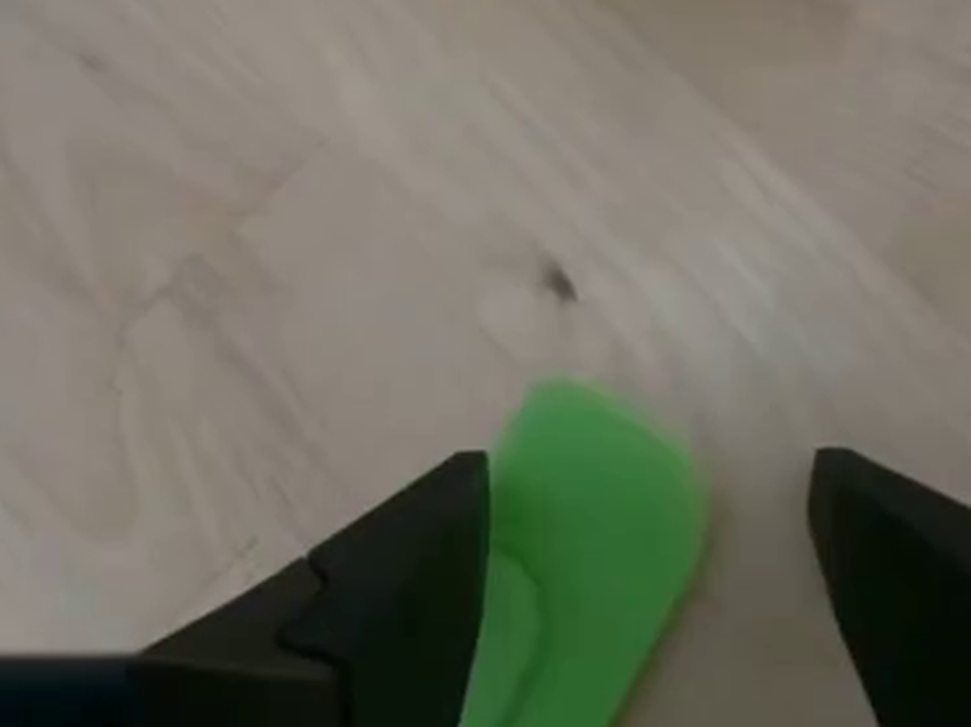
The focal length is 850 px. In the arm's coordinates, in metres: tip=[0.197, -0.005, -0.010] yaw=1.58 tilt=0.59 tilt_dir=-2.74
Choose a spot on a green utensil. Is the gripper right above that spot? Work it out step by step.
Green utensil: pixel (577, 558)
Where the gripper would land: (652, 485)
Error right in the picture: about -0.010 m
Error up in the picture: about -0.010 m
Picture right, in the arm's axes = (cos(yaw), sin(yaw)) = (cos(1.58), sin(1.58)) = (-0.009, 1.000)
Picture up, in the arm's axes = (-sin(yaw), cos(yaw)) = (-1.000, -0.009)
Move = error right * picture right + error up * picture up = -0.010 * (-0.009, 1.000) + (-0.010) * (-1.000, -0.009) = (0.010, -0.010) m
Goal = tip + move = (0.197, -0.005) + (0.010, -0.010) = (0.207, -0.015) m
Length of the move = sqrt(0.010^2 + (-0.010)^2) = 0.014 m
Lined up (within 0.02 m)? 0.014 < 0.02, so yes
